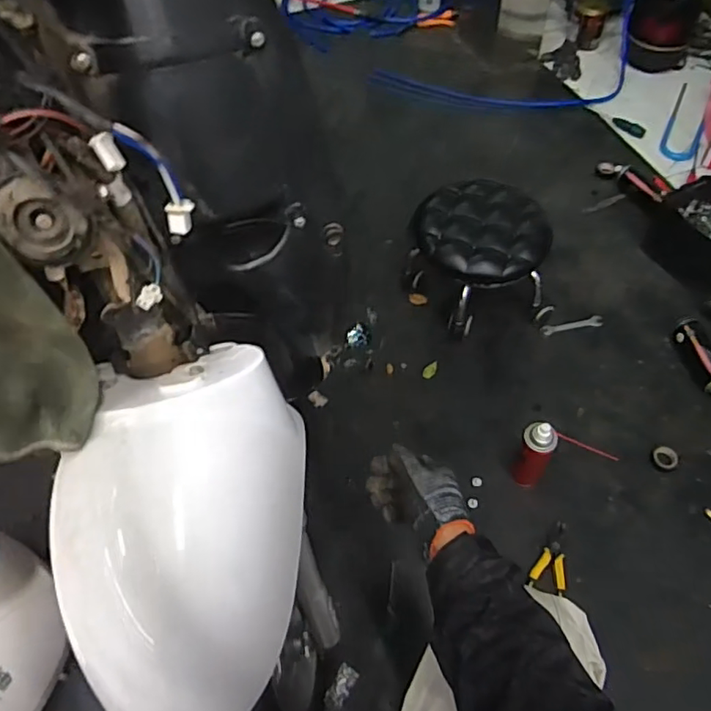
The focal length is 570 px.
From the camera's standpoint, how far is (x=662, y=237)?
131.0 cm

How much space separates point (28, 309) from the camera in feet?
1.485

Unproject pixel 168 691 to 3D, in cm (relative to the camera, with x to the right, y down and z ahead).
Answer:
(-15.4, 27.7, 45.4)

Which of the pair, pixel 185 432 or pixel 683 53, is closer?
pixel 185 432

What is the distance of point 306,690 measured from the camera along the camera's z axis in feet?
2.416

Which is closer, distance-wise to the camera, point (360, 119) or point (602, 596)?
point (602, 596)

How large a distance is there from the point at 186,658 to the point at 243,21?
503 mm

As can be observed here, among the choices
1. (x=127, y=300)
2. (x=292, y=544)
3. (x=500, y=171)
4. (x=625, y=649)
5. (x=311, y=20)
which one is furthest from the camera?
(x=311, y=20)

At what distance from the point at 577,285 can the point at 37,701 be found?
1267mm

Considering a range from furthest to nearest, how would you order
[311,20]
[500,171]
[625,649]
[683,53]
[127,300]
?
1. [311,20]
2. [683,53]
3. [500,171]
4. [625,649]
5. [127,300]

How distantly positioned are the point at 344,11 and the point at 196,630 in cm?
203.4

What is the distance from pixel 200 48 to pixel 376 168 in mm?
1106

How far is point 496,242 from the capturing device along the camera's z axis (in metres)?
1.150

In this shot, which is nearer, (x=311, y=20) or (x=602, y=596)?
(x=602, y=596)

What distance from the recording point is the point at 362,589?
36.31 inches

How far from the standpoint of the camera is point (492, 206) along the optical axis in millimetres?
1187

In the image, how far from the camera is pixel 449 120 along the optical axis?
1659 mm

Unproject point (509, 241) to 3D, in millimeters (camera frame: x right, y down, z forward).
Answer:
(310, -222, 1139)

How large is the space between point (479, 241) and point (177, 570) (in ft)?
2.945

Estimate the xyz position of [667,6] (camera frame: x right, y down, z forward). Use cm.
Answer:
(88.6, -97.6, 165.1)

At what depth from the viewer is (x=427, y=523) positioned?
55.6 centimetres

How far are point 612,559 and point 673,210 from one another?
0.830 metres

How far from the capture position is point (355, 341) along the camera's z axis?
1.243m
